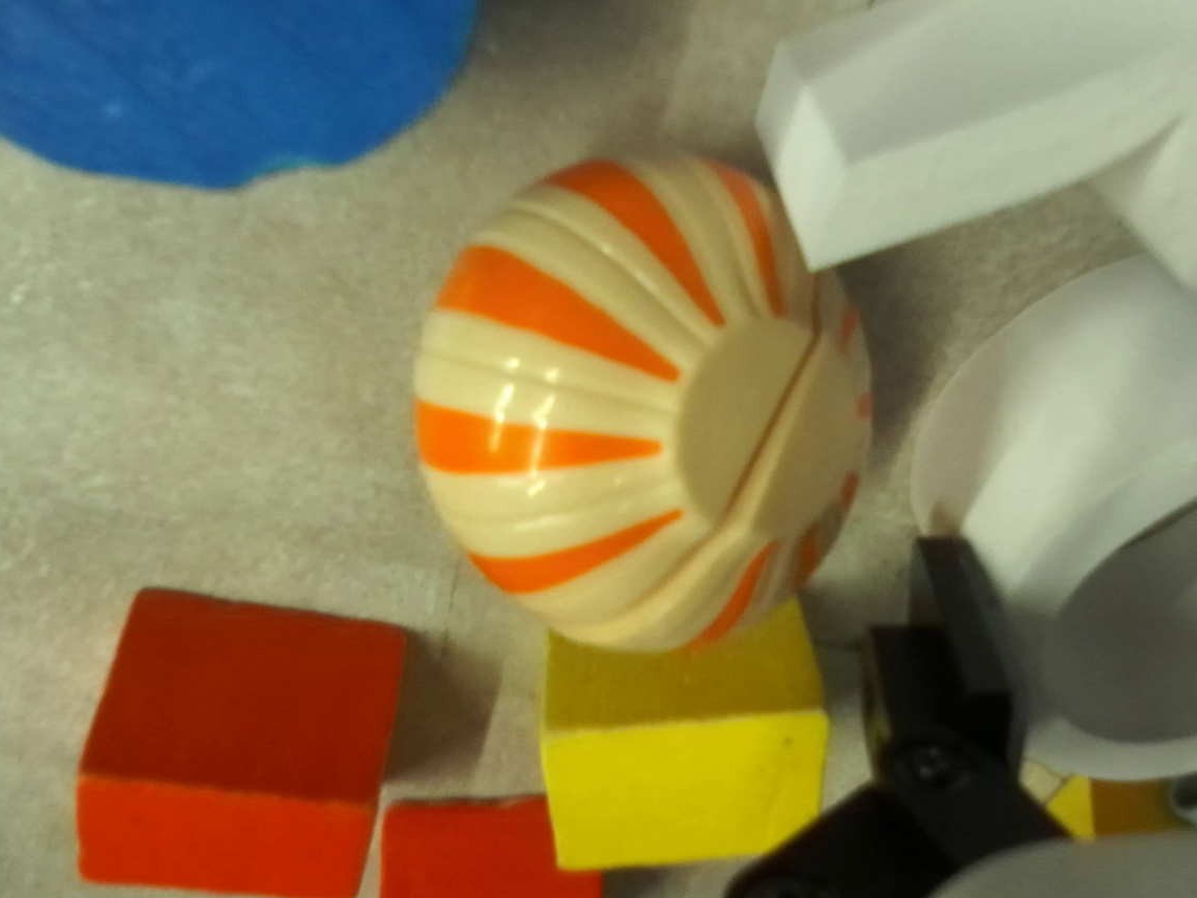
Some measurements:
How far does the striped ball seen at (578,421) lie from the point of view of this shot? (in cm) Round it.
11 cm
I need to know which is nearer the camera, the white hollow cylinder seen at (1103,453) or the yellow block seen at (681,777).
the white hollow cylinder
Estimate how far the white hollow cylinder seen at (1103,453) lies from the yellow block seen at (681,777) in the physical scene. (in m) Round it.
0.07 m
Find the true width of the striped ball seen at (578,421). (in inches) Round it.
2 in
